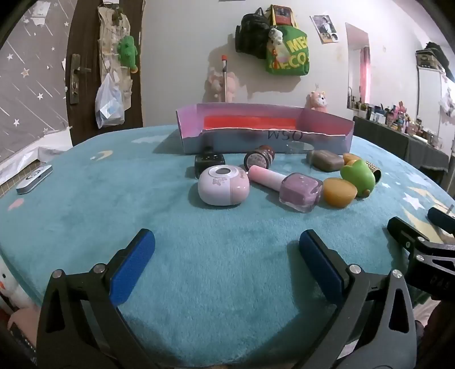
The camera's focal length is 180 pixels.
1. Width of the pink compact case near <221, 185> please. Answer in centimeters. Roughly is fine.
4cm.
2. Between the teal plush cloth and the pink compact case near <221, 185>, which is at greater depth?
The pink compact case.
